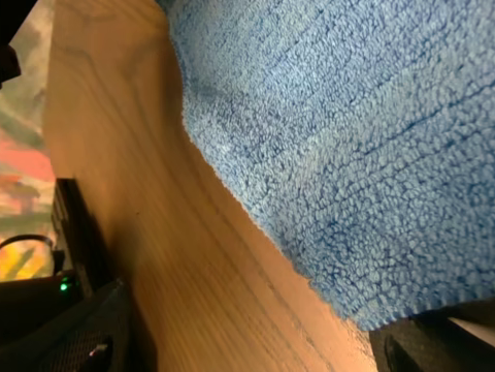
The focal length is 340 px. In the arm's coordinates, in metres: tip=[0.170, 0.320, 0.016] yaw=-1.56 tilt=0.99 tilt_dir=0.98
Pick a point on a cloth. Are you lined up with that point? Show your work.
Cloth: pixel (383, 112)
Going straight down, the gripper lands at: (313, 291)
Gap right in the picture ≈ 0.028 m
Gap up in the picture ≈ 0.056 m
Picture right, in the arm's axes = (cos(yaw), sin(yaw)) = (cos(-1.56), sin(-1.56)) = (0.011, -1.000)
Picture up, in the arm's axes = (-sin(yaw), cos(yaw)) = (1.000, 0.011)
Move = gap right * picture right + gap up * picture up = 0.028 * (0.011, -1.000) + 0.056 * (1.000, 0.011) = (0.056, -0.027) m
Target = tip + move = (0.170, 0.320) + (0.056, -0.027) = (0.226, 0.293) m
Distance to move = sqrt(0.056^2 + (-0.027)^2) = 0.062 m
Lined up (within 0.02 m)? 0.062 >= 0.02, so no
